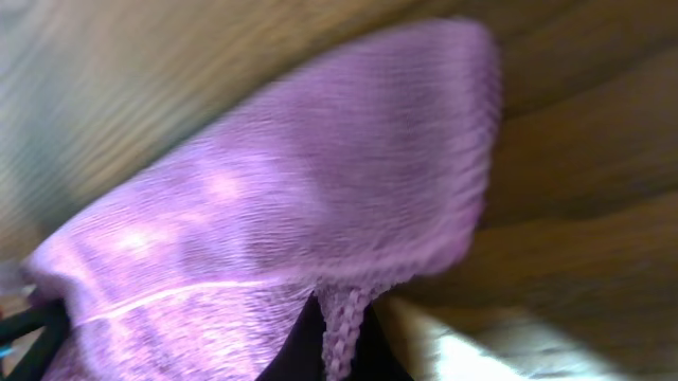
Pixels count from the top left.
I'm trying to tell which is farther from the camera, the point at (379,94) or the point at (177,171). The point at (177,171)
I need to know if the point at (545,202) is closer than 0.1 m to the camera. Yes
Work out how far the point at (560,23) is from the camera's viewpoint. 0.071 m
